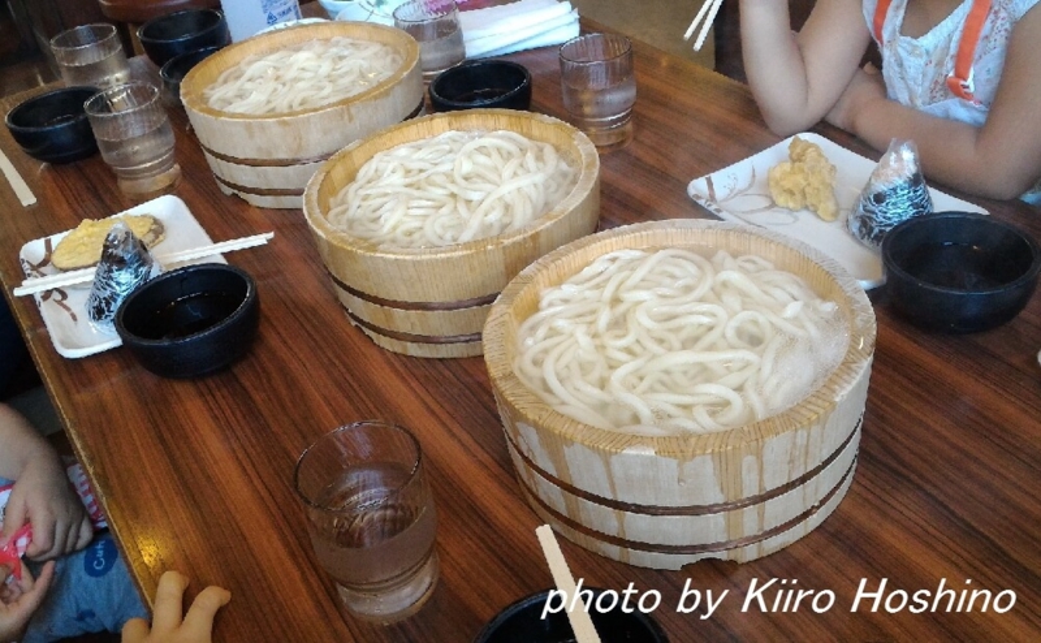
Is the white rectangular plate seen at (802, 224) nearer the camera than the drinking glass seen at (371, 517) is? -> No.
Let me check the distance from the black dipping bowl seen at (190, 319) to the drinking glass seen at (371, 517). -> Straight line: 30.1 cm.
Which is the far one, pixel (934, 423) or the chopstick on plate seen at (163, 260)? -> The chopstick on plate seen at (163, 260).
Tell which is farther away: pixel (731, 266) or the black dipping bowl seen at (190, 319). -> The more distant is the black dipping bowl seen at (190, 319).
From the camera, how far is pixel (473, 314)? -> Pixel (473, 314) sits about 91.0 cm away.
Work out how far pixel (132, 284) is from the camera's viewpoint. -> Around 97.0 cm.
